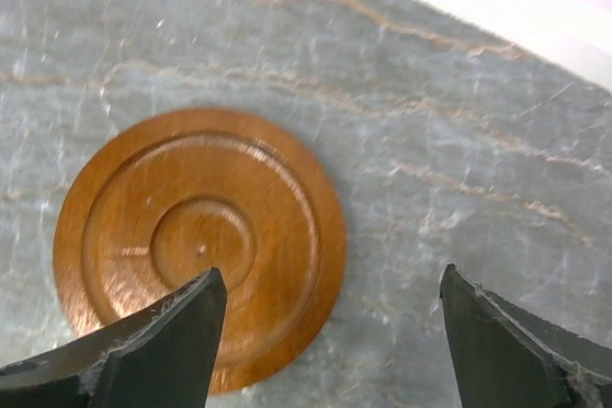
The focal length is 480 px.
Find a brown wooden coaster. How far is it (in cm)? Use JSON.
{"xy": [202, 192], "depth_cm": 18.5}
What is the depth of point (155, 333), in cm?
9.3
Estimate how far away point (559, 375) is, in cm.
7.2
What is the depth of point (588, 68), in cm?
20.9
